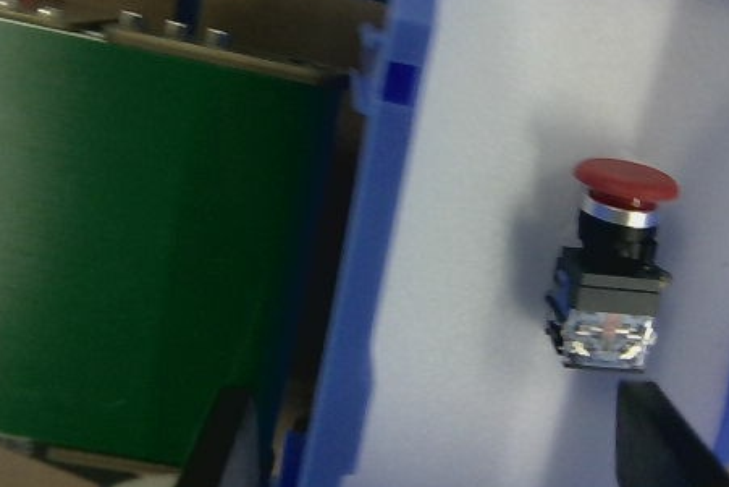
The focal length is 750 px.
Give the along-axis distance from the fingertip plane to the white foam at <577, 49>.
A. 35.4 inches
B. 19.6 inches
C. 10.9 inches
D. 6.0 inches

D.

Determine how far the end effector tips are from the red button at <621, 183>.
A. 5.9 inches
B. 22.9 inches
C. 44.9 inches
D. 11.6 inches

A.

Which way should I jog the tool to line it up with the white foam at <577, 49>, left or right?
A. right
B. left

A.

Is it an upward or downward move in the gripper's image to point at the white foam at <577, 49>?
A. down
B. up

B.

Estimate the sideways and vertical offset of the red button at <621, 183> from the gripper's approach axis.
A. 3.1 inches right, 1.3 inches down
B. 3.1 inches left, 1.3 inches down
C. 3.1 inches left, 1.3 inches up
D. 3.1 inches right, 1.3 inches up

D.

